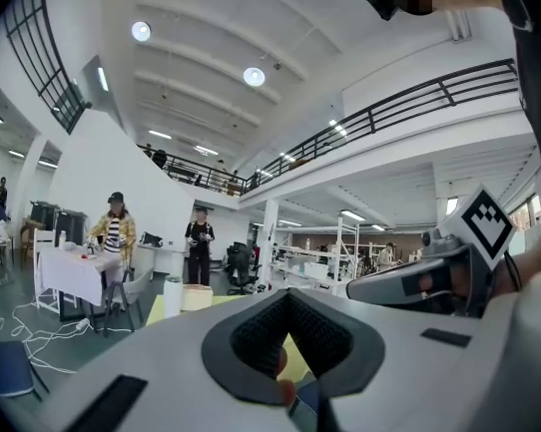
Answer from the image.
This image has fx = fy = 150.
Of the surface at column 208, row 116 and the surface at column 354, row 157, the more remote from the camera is the surface at column 208, row 116.
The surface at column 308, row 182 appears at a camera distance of 2.81 meters.
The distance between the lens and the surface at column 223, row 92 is 4.73 meters.
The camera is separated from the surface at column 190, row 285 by 0.91 meters.
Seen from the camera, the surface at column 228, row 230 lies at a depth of 6.86 meters.
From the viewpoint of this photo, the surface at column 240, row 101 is 5.14 meters away.
